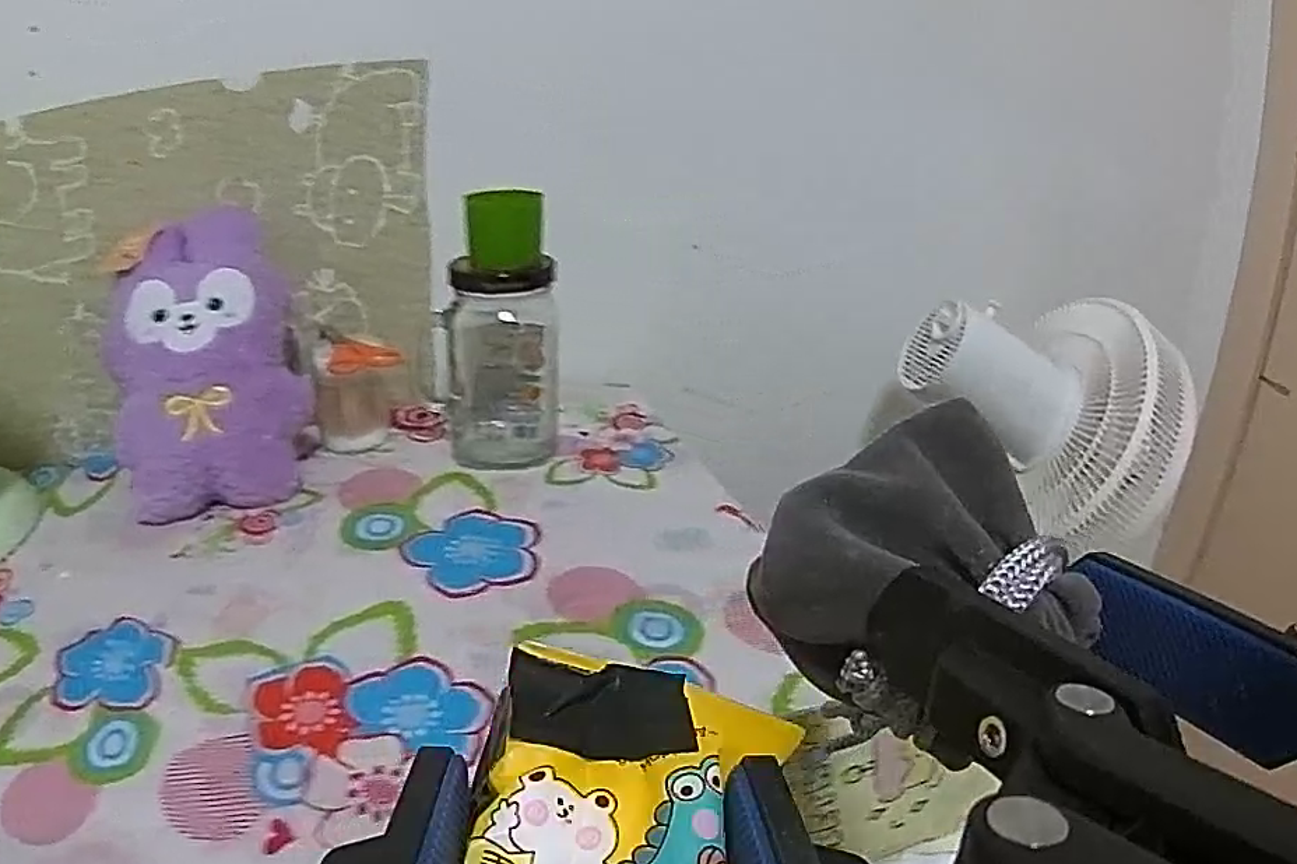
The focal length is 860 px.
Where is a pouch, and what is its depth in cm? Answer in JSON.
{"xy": [902, 537], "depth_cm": 13.2}
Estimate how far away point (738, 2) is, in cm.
60.3
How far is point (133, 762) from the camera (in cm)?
35.4
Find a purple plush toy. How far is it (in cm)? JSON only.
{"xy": [201, 385], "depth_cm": 51.7}
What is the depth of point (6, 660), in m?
0.407
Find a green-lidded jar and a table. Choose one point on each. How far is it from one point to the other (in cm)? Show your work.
Green-lidded jar: at (503, 362), depth ≈ 56.1 cm
Table: at (49, 775), depth ≈ 34.1 cm
Offset across the image ≈ 30.5 cm
Depth offset = 56.1 − 34.1 = 22.0 cm
Total distance = √(offset across the image² + depth offset²) = √(30.5² + 22.0²) = 37.6 cm
